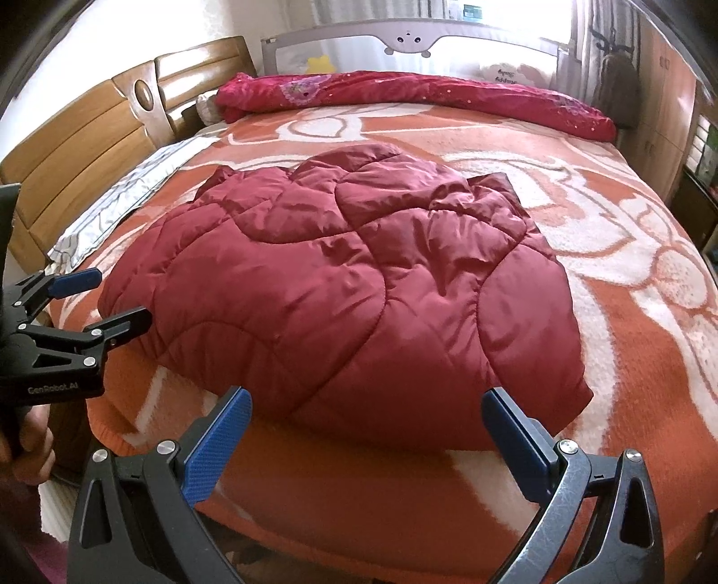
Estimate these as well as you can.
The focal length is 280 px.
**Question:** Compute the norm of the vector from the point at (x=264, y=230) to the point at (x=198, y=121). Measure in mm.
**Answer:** 1437 millimetres

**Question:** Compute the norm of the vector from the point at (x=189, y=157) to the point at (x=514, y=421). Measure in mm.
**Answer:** 1064 millimetres

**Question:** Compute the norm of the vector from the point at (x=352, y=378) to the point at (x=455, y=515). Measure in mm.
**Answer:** 133 millimetres

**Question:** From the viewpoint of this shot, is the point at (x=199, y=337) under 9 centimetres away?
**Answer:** No

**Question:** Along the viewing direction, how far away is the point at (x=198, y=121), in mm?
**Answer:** 999 millimetres

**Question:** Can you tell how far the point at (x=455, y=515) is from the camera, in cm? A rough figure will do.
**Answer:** 15 centimetres

